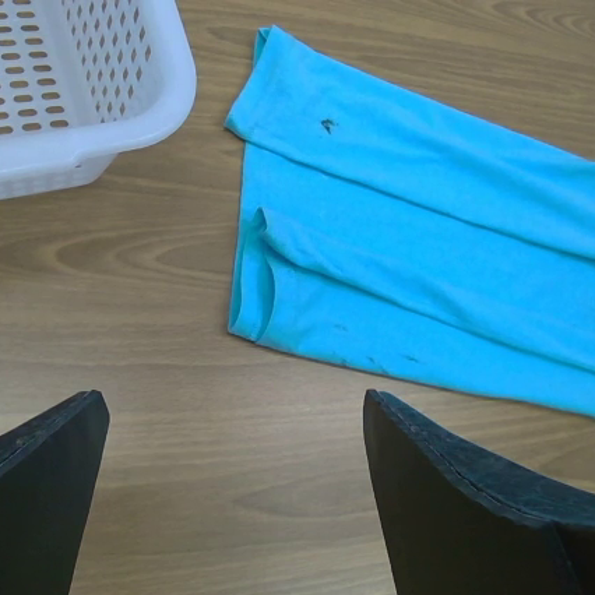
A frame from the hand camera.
teleop check: sideways distance from claw to the cloth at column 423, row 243? Report lengths in cm.
Answer: right: 12.5 cm
Is the cloth beyond where the jaws end up after a 9 cm advance along their pointing direction?
Answer: yes
